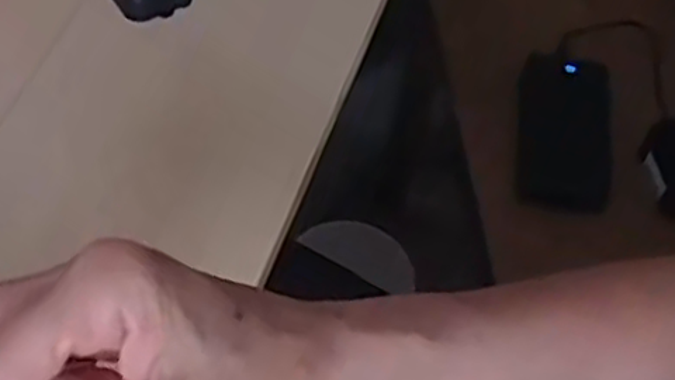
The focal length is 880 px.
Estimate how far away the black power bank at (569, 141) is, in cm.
79.3
